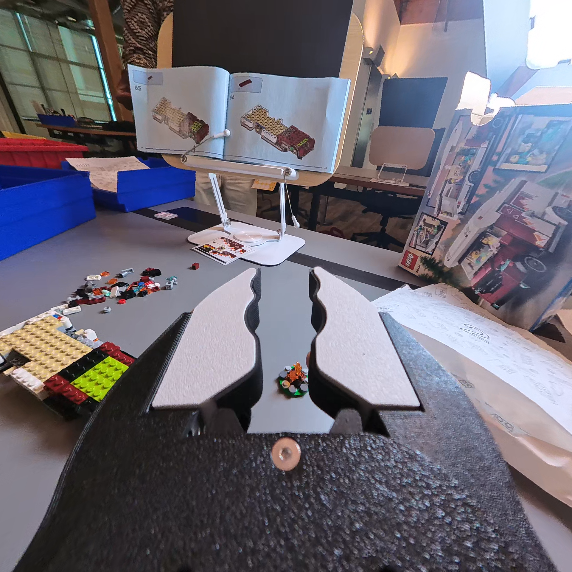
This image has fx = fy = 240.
Comparing how far the spot at column 546, row 407 and the spot at column 203, row 312 are from the camera, the farther is the spot at column 546, row 407.
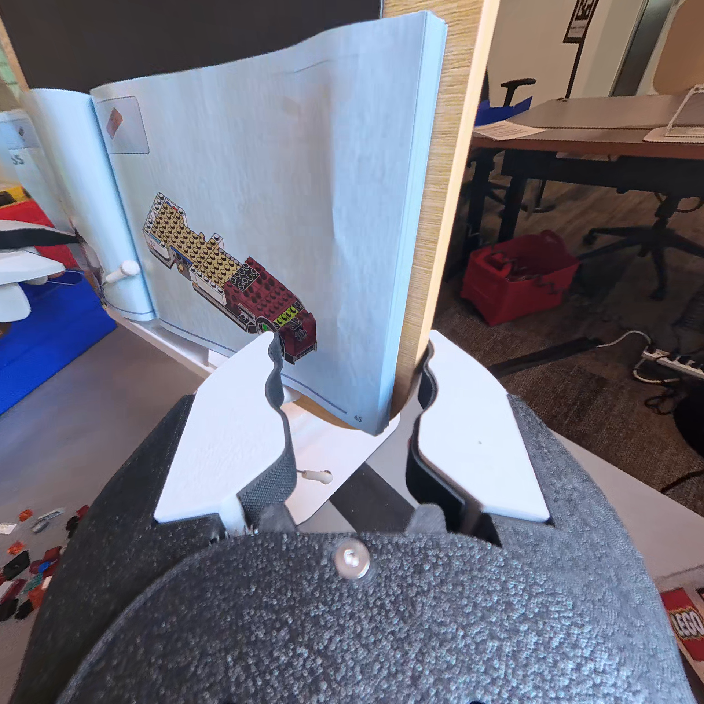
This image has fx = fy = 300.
Comparing how far the spot at column 572, row 258 and the spot at column 252, row 89 are from the camera, the farther is the spot at column 572, row 258.
